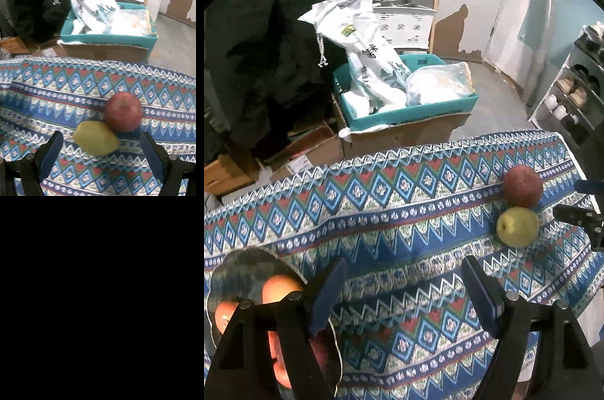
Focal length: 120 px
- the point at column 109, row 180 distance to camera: 19.4 cm
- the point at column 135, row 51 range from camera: 40.1 cm
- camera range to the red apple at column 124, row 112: 18.5 cm
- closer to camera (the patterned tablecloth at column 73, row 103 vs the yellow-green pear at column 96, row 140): the yellow-green pear
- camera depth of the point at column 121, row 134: 23.1 cm
